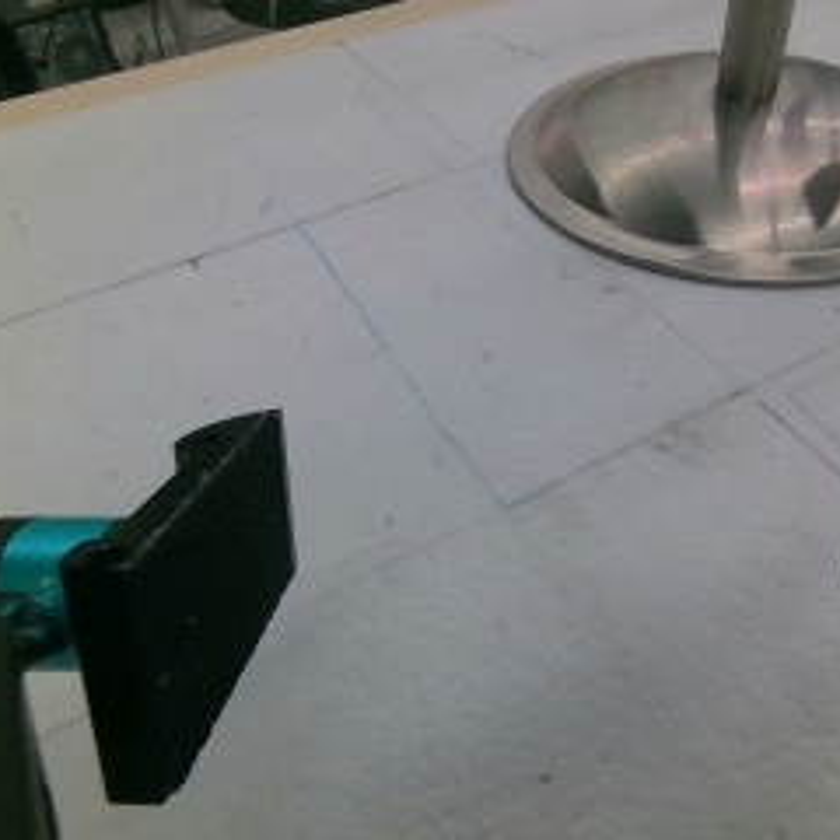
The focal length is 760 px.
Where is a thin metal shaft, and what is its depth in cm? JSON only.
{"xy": [757, 57], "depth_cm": 22.8}
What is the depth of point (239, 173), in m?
0.266
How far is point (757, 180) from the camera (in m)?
0.232
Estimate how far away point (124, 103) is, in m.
0.312
